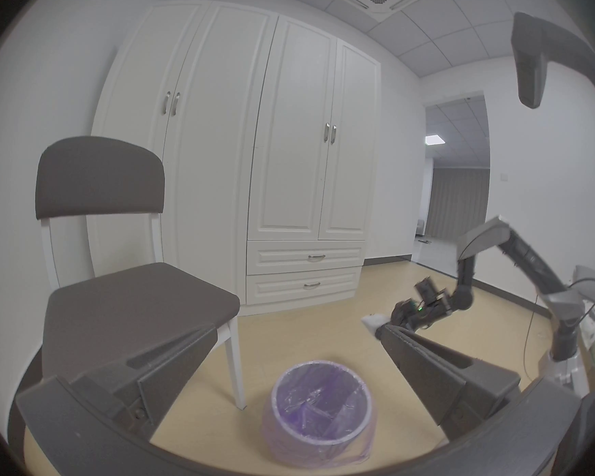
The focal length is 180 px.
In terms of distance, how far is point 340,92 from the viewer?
2.778ft

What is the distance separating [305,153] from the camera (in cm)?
86.1

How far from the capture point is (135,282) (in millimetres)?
322

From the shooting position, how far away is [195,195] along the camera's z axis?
69.6 cm

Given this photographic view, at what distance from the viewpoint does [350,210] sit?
3.466ft

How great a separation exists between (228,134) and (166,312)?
0.74 metres

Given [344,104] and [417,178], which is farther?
[417,178]

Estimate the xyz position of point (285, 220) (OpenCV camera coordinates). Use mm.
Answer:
(-60, -87, 902)

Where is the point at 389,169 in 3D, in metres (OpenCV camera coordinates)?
(1.091, -0.820, 1.877)

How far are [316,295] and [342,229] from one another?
17.78 inches

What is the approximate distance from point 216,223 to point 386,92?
2419 millimetres

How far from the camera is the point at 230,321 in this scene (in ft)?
1.13

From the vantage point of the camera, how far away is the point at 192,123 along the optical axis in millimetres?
615

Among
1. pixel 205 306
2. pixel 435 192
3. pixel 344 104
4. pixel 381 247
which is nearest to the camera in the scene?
pixel 205 306

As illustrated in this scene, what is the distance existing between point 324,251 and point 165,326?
89.2 centimetres

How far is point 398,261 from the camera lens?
235.2 centimetres

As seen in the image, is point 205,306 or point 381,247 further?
point 381,247

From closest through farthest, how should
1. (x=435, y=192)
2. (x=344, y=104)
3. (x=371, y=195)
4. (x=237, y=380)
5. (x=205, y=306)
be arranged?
(x=205, y=306)
(x=237, y=380)
(x=344, y=104)
(x=371, y=195)
(x=435, y=192)

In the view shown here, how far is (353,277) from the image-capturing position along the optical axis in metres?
1.20

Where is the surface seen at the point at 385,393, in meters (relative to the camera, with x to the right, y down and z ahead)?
(0.339, 0.593, 0.488)

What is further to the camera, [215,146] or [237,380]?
[215,146]

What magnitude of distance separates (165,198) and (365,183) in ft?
3.61

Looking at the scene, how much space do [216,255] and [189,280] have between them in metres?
0.42
